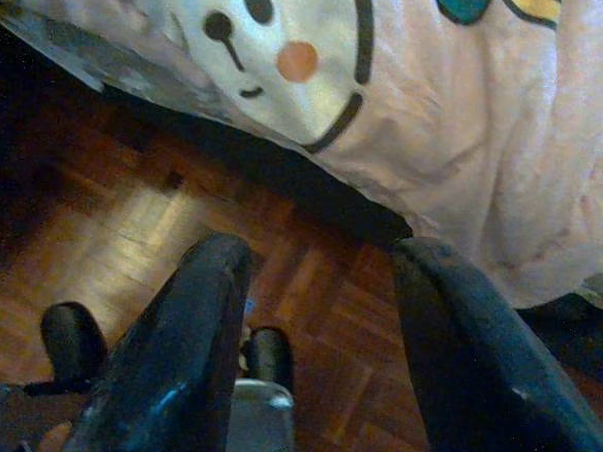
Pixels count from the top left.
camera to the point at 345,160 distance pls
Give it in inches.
It's 12.2 inches away.

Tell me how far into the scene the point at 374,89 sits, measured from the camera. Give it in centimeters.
Depth: 26.0 centimeters.

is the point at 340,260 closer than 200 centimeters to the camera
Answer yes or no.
yes

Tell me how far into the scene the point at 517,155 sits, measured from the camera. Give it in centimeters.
Looks like 26.0 centimeters.

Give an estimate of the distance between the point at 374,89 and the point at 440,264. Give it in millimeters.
~205 millimeters

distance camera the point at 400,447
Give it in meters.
Estimated at 0.673 meters.

